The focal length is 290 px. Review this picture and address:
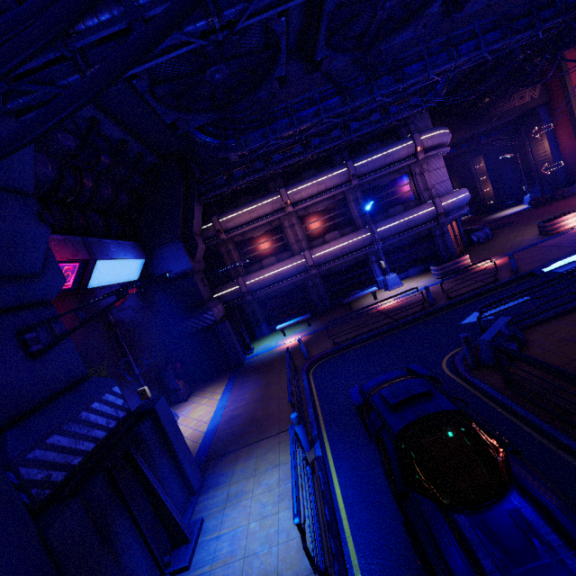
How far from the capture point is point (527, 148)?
101 feet

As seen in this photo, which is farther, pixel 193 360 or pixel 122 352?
pixel 193 360

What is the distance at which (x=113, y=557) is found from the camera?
498cm

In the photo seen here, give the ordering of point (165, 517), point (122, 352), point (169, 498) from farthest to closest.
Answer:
1. point (122, 352)
2. point (169, 498)
3. point (165, 517)

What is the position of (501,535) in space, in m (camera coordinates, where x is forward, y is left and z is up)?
(3.50, -2.60, -3.00)

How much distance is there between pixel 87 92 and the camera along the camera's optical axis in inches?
74.5

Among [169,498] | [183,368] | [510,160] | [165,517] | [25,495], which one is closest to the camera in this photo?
[25,495]

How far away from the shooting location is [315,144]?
17188 mm

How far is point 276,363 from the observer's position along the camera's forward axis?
15.1m

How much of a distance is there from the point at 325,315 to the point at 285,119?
1254 centimetres

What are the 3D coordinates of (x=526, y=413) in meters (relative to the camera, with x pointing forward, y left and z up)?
(6.24, -5.16, -2.72)

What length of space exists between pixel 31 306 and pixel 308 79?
15005mm

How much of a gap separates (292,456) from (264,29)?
12.4m

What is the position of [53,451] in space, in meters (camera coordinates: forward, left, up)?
(5.18, 4.22, -2.94)

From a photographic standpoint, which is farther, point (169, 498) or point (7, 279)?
point (169, 498)

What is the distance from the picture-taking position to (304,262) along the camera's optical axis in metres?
20.4

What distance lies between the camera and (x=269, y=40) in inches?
386

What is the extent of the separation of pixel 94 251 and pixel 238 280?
31.4 feet

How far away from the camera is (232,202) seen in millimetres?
21062

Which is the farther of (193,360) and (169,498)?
(193,360)

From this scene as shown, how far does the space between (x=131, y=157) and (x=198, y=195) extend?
4.26m

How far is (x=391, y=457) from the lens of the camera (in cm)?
495

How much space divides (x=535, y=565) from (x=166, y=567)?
21.0 feet
